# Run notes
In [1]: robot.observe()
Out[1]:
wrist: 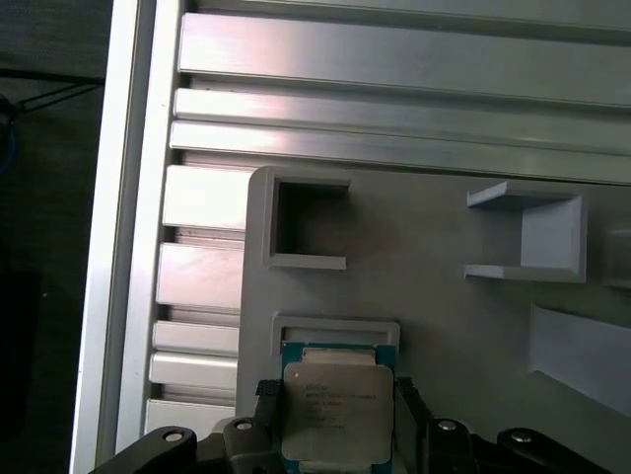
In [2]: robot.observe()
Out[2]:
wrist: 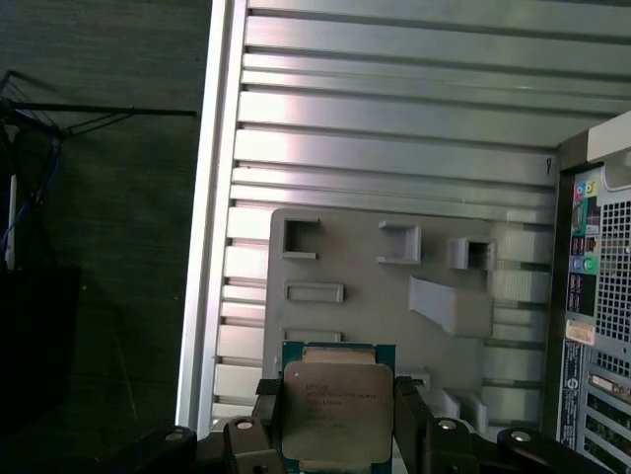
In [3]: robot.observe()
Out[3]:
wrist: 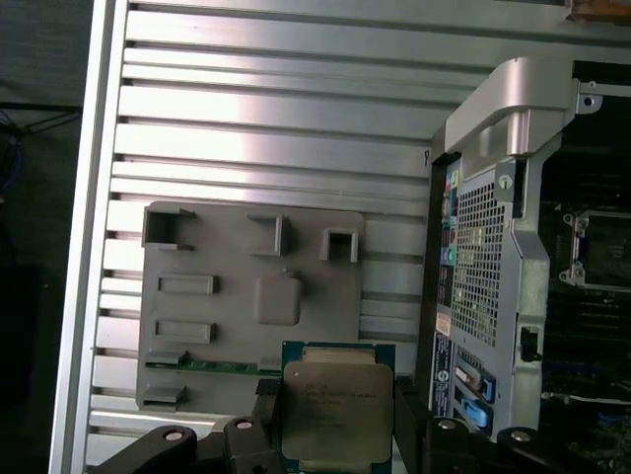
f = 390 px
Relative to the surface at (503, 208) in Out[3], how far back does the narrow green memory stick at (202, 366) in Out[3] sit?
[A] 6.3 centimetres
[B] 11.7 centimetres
[B] 11.7 centimetres
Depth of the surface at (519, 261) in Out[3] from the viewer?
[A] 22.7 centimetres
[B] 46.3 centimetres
[A] 22.7 centimetres
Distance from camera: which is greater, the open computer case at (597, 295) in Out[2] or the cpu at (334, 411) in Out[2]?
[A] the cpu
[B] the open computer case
[B] the open computer case
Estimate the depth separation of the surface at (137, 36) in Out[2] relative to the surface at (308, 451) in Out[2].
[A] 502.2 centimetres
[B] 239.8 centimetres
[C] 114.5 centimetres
[C] 114.5 centimetres
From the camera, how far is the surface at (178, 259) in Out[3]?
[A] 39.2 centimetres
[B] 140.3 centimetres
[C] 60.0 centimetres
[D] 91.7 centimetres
[A] 39.2 centimetres
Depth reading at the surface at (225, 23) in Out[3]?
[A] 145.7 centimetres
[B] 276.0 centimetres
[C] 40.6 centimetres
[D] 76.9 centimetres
[C] 40.6 centimetres
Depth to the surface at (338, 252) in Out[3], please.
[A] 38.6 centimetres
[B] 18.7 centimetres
[A] 38.6 centimetres
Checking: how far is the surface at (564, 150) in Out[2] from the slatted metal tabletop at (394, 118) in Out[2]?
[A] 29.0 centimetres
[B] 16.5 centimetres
[B] 16.5 centimetres
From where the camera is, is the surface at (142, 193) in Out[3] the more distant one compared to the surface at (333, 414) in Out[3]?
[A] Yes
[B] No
[A] Yes
